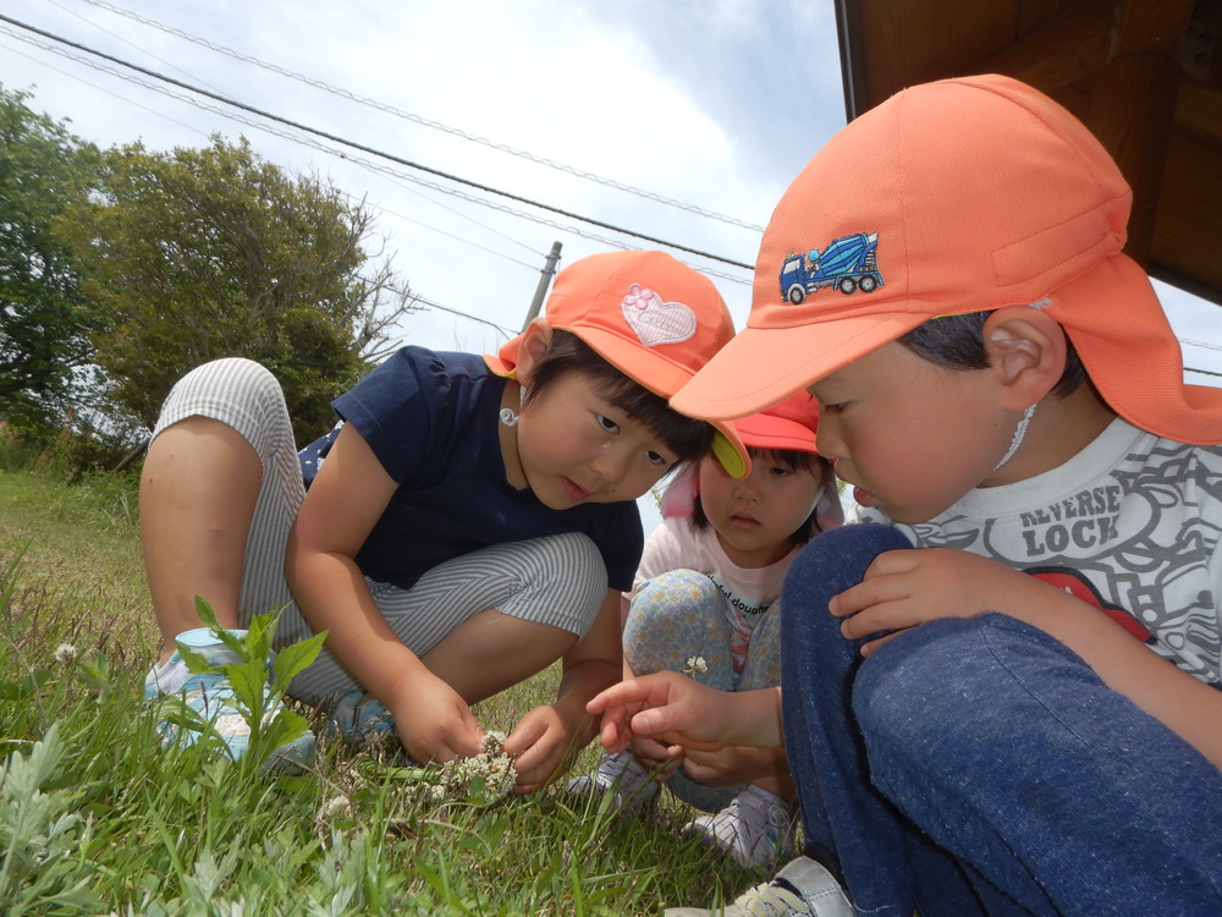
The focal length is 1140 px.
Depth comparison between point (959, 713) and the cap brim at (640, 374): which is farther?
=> cap brim at (640, 374)
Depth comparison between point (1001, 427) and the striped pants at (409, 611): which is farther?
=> striped pants at (409, 611)
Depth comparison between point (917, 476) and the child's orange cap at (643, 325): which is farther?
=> child's orange cap at (643, 325)
